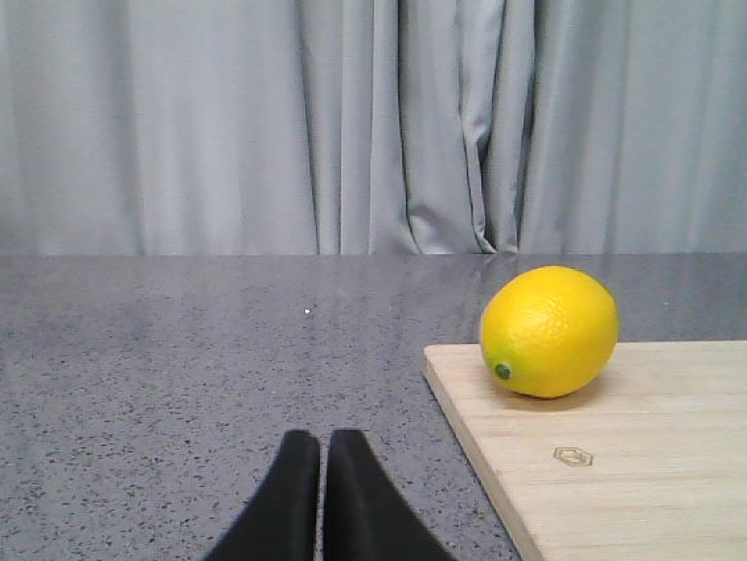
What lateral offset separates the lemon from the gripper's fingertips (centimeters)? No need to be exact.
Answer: Should be 12 centimetres to the right.
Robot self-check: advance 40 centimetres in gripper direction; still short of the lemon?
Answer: No.
